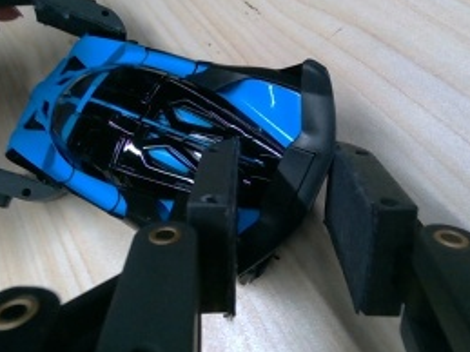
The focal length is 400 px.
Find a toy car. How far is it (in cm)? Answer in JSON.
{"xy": [133, 106], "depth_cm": 11.9}
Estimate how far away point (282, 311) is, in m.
0.12
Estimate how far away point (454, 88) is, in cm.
13.3
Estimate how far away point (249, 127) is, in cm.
10.1
